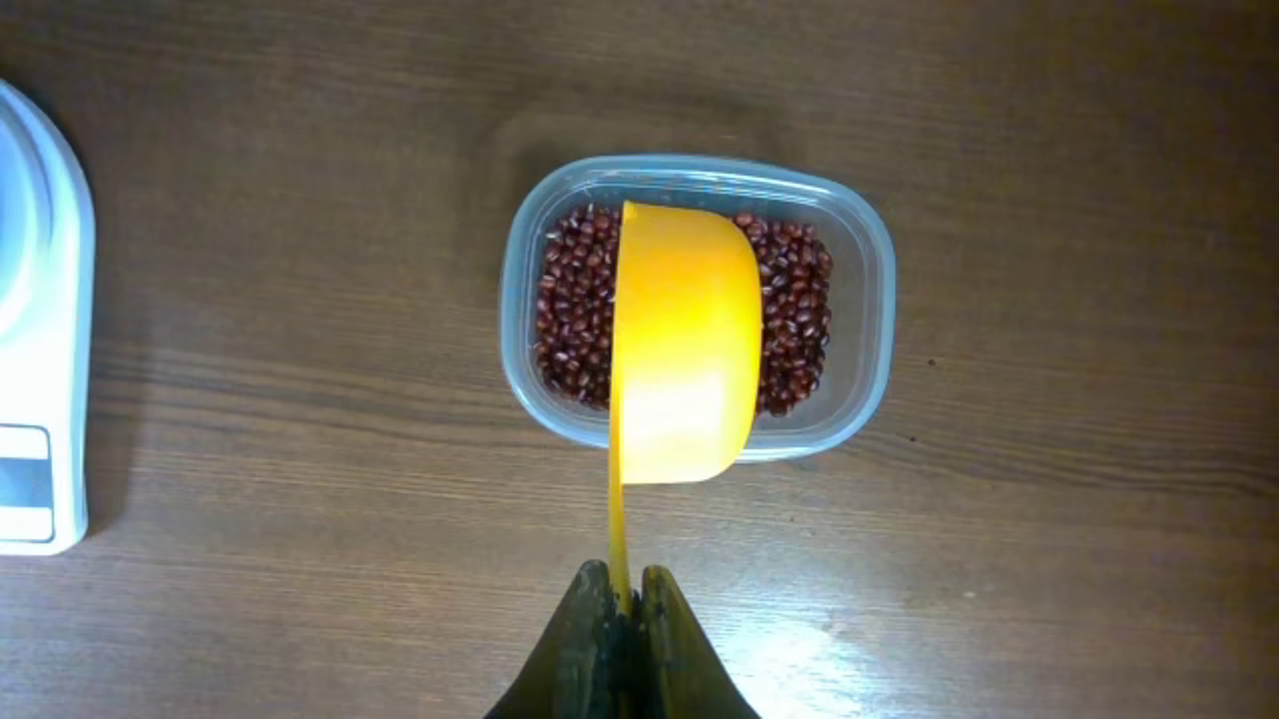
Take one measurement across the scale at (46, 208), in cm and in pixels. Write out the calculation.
Actual span ≈ 20.0 cm
Opposite edges: (46, 118), (46, 554)
Span in pixels = 554 - 118 = 436 px
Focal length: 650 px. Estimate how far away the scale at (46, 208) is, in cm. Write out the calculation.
Distance = focal length * actual span / span in pixels = 650 * 20.0 / 436 = 29.8 cm
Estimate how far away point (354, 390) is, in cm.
32.4
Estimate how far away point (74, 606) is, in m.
0.313
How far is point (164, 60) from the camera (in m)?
0.314
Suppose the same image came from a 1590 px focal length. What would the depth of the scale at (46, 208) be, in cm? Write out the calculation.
Distance = focal length * actual span / span in pixels = 1590 * 20.0 / 436 = 72.9 cm
